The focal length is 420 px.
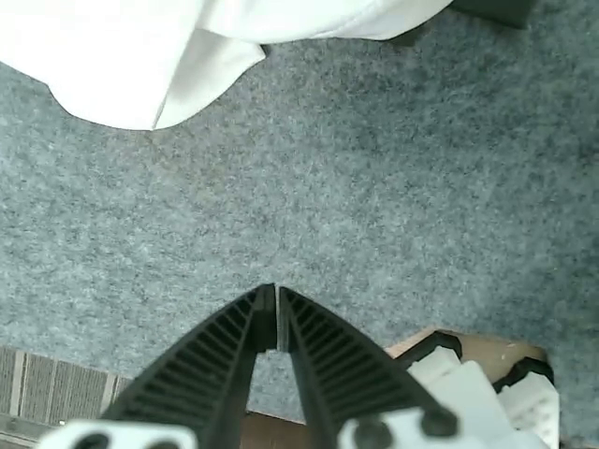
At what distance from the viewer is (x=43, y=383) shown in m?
1.15

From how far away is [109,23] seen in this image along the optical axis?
12.2 cm

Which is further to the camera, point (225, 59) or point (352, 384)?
point (225, 59)

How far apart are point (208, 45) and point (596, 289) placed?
0.727ft

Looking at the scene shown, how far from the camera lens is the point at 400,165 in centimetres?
19.5

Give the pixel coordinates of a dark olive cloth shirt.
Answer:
(496, 10)

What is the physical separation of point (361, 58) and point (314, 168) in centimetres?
5.2

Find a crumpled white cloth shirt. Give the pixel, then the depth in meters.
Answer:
(141, 48), 0.128 meters

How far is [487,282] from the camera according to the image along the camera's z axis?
0.21m

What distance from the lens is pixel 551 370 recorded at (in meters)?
0.23

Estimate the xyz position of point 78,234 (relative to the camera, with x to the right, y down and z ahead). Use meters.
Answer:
(-0.110, 0.004, 0.212)

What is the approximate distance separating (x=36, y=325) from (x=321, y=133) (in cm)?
18.7

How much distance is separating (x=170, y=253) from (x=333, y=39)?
0.13m

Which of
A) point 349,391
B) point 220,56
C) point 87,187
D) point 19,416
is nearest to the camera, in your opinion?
point 349,391

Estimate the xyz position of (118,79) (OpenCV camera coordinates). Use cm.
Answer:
(-5.6, -4.6, 13.3)

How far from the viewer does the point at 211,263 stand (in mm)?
217

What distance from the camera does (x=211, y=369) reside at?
9.4cm

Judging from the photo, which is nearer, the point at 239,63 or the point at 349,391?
the point at 349,391

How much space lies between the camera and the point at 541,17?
17.3 centimetres
